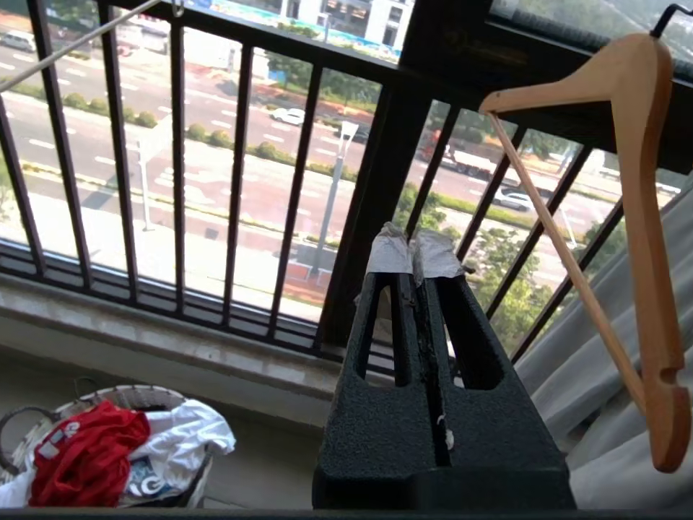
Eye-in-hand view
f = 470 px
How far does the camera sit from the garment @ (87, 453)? 812 mm
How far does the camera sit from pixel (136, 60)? 881 mm
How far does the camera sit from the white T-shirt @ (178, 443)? 851 mm
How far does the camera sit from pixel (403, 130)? 805 mm
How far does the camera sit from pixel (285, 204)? 983 mm
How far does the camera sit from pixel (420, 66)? 753 mm
